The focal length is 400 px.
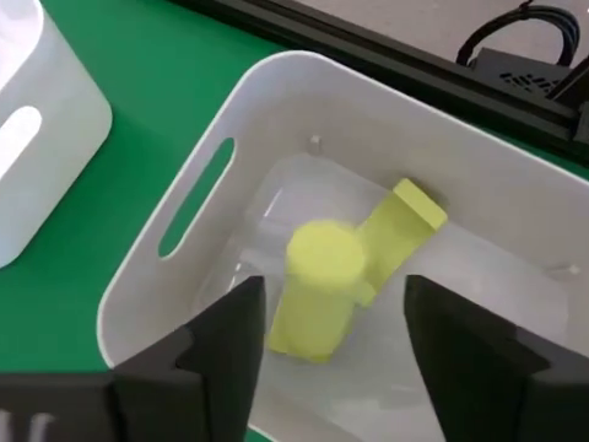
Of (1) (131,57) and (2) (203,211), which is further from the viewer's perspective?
(1) (131,57)

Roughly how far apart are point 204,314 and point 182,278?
0.355ft

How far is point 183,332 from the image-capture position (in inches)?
2.82

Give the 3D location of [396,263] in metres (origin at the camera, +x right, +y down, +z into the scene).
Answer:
(0.053, 0.022, 0.204)

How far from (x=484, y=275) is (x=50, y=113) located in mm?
229

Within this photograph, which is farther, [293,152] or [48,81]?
[293,152]

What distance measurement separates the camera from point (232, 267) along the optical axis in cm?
21.5

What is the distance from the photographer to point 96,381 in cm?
3.5

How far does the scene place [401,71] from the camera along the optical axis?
226 mm

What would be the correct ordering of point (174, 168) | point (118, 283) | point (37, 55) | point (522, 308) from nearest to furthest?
point (118, 283) < point (37, 55) < point (522, 308) < point (174, 168)

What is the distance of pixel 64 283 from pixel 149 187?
0.232 ft

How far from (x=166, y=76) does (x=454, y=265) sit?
0.203 m

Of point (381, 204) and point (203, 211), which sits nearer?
point (203, 211)

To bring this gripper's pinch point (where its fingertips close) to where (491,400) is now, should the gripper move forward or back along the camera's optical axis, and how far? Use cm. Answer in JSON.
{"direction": "back", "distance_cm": 4.4}

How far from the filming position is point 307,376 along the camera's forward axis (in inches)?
8.06

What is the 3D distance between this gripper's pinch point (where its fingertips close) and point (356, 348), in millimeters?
111

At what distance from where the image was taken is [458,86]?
0.737 ft

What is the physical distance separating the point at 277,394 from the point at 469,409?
0.147 m

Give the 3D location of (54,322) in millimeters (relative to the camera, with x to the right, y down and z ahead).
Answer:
(-132, 56, 216)

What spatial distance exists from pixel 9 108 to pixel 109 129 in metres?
0.074

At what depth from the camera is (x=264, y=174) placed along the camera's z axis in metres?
0.221

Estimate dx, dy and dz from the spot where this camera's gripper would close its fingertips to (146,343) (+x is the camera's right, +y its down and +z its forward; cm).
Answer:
(-6.9, 2.9, 4.7)

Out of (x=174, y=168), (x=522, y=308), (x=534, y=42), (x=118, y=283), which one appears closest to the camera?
(x=118, y=283)

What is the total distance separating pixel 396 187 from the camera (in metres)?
0.193

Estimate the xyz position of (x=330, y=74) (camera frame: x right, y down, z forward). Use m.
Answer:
(0.014, -0.058, 0.156)

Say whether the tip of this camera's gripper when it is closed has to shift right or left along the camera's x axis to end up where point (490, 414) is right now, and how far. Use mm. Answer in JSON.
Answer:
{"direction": "right", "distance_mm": 22}

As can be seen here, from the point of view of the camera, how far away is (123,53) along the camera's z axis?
0.250 metres
